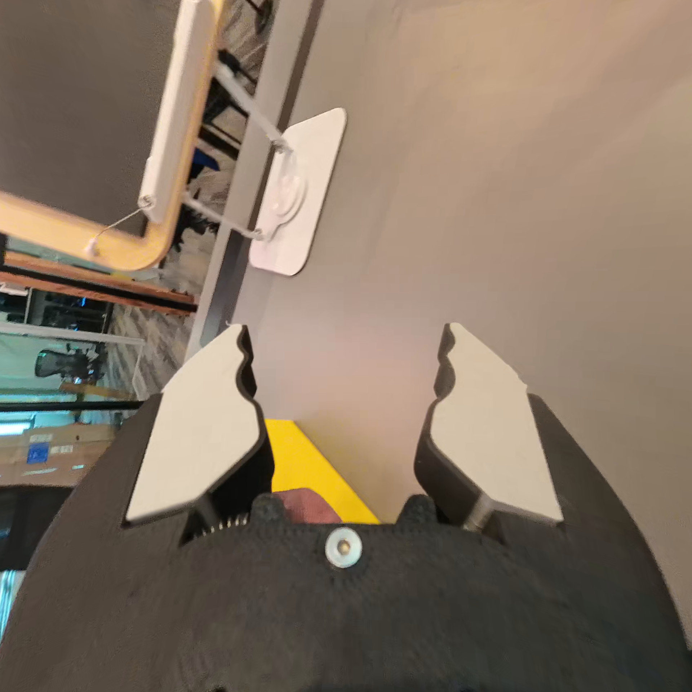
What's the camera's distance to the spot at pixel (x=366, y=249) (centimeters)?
roughly 32.2 centimeters
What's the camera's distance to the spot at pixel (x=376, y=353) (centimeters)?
roughly 29.5 centimeters
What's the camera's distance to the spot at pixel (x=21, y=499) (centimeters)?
roughly 79.5 centimeters
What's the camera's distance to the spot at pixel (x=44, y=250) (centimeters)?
roughly 306.9 centimeters
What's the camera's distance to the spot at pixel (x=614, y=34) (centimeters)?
roughly 19.0 centimeters
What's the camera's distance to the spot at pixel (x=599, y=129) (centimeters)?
roughly 19.0 centimeters
